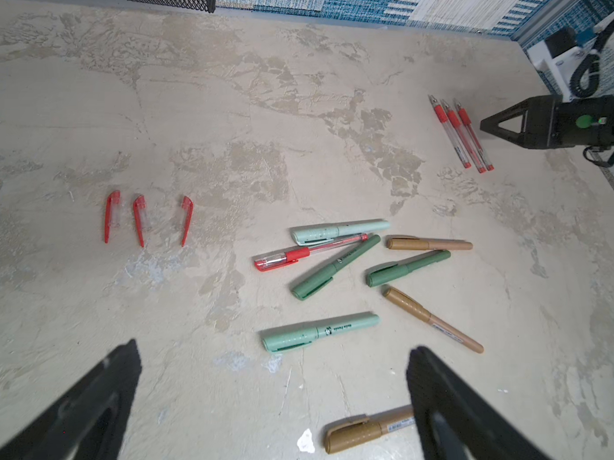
<question>Robot, how far are your fingertips from the red pen at (270,262)?</question>
<answer>0.237 metres</answer>
